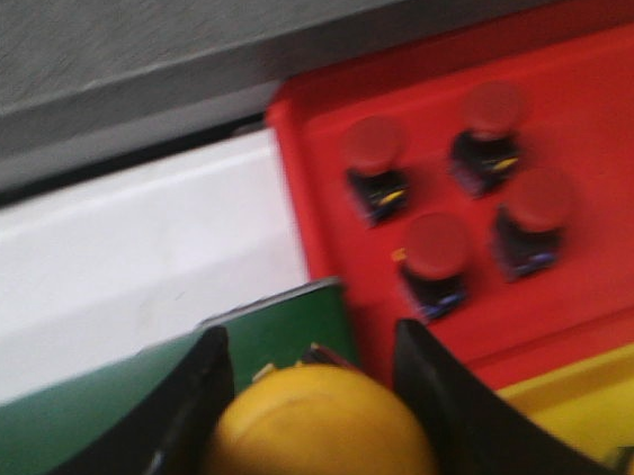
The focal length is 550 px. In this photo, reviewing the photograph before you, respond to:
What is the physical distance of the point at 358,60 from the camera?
0.402 metres

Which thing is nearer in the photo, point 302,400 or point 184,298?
point 302,400

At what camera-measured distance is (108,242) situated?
1.351 ft

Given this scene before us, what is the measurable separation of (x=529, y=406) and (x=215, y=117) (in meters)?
0.292

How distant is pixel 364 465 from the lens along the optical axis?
95mm

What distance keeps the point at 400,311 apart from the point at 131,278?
0.624 feet

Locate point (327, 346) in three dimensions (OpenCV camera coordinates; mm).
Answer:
(5, 55, 286)

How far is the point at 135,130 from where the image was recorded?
408 millimetres

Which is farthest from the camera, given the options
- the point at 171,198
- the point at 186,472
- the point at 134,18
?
the point at 171,198

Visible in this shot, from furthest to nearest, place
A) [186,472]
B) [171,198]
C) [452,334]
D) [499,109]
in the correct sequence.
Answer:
1. [171,198]
2. [452,334]
3. [499,109]
4. [186,472]

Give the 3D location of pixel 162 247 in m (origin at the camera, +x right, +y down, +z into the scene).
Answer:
(-0.113, 0.007, 0.404)

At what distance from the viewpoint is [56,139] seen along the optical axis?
0.380m

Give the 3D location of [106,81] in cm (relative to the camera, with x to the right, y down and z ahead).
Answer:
(-13.6, -10.1, 35.4)

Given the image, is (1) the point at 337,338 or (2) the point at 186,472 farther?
(1) the point at 337,338

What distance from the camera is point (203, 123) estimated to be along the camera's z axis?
16.89 inches

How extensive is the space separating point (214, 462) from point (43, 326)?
342 millimetres

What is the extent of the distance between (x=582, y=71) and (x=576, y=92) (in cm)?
2.1

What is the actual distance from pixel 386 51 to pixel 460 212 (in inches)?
5.04

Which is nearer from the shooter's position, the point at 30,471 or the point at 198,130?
the point at 30,471

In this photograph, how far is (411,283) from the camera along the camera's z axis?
0.327 meters

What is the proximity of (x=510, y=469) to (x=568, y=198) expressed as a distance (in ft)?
0.840

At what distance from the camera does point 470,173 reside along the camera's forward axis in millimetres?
369

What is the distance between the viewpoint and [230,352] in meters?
0.290
